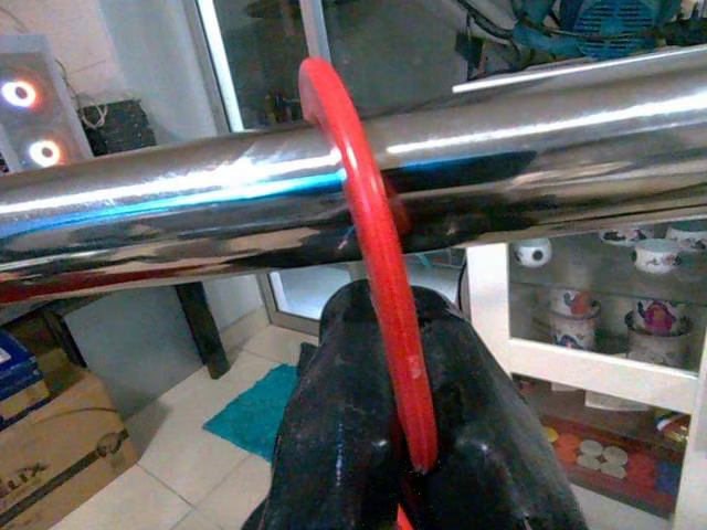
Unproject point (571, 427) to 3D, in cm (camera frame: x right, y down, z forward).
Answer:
(42.8, 33.1, 86.9)

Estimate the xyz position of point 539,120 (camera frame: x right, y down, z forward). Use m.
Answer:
(0.035, -0.026, 0.085)

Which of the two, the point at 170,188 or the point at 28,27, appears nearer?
the point at 170,188

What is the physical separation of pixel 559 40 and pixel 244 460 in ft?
3.49

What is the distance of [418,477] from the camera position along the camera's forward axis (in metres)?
0.06

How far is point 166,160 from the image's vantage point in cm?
9.8

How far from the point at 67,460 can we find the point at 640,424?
1.19 m

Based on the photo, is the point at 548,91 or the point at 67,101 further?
the point at 67,101

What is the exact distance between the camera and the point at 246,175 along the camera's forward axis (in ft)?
0.29

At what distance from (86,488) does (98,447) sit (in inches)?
3.72

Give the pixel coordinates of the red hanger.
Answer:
[387,277]

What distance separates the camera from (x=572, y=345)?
76.9 cm

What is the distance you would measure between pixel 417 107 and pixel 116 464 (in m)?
1.31

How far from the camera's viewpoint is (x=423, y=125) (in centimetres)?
8.5

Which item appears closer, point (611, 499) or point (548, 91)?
point (548, 91)

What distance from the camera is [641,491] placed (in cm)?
77.0

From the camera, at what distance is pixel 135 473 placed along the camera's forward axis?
112.1 centimetres

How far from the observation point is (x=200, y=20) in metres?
1.27
